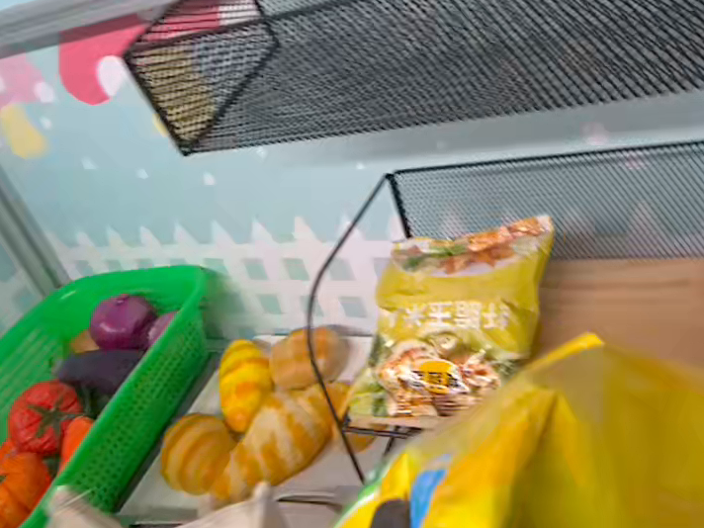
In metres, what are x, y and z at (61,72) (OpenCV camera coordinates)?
(-0.321, -0.206, 0.763)

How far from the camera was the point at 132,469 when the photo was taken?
73.4 centimetres

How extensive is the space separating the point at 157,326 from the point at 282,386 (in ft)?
0.65

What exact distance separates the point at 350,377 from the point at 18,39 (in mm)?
481

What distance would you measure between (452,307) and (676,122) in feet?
0.77

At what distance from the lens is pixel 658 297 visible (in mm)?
436

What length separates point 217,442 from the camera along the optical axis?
70.0cm

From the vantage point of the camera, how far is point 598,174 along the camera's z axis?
1.780 feet

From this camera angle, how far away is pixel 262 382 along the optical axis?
0.75 metres

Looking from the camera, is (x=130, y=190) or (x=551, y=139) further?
(x=130, y=190)

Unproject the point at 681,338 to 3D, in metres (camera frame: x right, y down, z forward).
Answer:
(0.207, 0.042, 0.405)

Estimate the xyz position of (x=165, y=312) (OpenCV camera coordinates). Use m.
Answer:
(-0.230, 0.050, 0.889)

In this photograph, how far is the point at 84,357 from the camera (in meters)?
0.84

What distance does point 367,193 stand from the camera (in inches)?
26.39

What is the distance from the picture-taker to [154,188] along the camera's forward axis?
81.2cm

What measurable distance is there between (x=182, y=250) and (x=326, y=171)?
0.868ft

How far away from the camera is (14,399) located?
866mm

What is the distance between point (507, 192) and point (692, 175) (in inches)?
6.27

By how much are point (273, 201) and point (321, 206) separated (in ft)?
0.20
